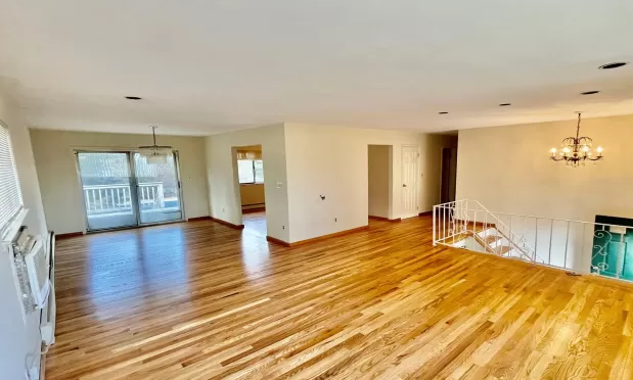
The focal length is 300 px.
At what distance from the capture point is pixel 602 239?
524cm

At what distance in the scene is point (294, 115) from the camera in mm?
4501

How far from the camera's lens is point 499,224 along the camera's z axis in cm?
637

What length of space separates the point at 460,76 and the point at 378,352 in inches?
94.6

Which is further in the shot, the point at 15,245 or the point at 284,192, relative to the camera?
the point at 284,192

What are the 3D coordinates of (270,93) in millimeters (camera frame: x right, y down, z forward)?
(-439, -961, 3001)

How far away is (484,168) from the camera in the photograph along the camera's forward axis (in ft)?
21.5

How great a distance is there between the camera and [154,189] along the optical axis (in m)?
8.19

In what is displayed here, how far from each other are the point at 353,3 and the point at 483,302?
3.24 meters

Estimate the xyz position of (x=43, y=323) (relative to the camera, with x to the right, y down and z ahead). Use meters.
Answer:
(-2.35, 1.16, 2.82)

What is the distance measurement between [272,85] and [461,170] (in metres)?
5.85

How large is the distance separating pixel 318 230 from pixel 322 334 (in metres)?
3.22

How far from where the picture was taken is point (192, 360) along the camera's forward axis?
2.56 metres

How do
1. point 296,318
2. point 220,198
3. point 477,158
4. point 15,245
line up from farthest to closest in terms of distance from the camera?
point 220,198, point 477,158, point 296,318, point 15,245

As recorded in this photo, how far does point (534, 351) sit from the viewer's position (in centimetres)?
230

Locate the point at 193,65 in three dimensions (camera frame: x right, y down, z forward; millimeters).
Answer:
(-843, -870, 2162)

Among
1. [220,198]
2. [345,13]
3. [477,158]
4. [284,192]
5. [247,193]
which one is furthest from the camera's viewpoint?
[247,193]

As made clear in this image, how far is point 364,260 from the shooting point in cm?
463

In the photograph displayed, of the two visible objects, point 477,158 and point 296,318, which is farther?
point 477,158

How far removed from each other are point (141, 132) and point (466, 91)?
6.79m

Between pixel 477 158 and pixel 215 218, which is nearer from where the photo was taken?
pixel 477 158

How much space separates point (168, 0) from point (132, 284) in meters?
4.05

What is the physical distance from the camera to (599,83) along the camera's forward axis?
8.33 ft
